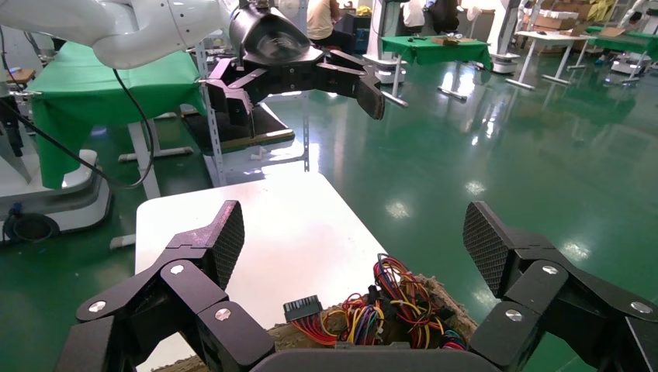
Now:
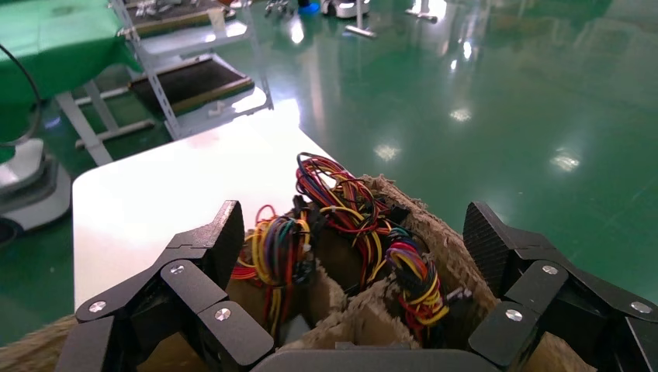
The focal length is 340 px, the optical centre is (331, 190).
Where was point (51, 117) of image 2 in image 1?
[100, 128]
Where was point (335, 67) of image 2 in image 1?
[366, 125]
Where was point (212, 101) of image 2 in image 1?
[255, 145]
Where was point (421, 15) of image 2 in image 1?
[452, 93]
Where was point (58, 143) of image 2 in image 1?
[104, 155]
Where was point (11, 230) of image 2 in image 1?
[48, 229]
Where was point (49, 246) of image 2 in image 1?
[76, 249]
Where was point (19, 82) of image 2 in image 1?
[105, 109]
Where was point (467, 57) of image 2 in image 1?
[489, 136]
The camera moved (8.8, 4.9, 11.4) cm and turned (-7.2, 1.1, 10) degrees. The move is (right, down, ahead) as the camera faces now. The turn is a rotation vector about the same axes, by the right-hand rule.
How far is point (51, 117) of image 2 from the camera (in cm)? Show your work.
Same point in image 1: (100, 128)
Lens distortion: small
Corrected for the turn = (100, 128) rotated by (7.2, -1.1, -10) degrees = (73, 126)
Disparity in x = 73 - 51 = 22 px
Pixels from centre = 73 - 331 = -258 px
Depth = (focal length * move right - pixels from centre * move ahead) / disparity = (340 * 8.8 - (-258) * 11.4) / 22 = (2992 - (-2941.2)) / 22 = 5933.2 / 22 = 269.7 cm
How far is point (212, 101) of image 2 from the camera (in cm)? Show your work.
Same point in image 1: (255, 145)
Lens distortion: small
Corrected for the turn = (255, 145) rotated by (7.2, -1.1, -10) degrees = (236, 115)
Disparity in x = 236 - 212 = 24 px
Pixels from centre = 236 - 331 = -95 px
Depth = (focal length * move right - pixels from centre * move ahead) / disparity = (340 * 8.8 - (-95) * 11.4) / 24 = (2992 - (-1083)) / 24 = 4075 / 24 = 169.8 cm
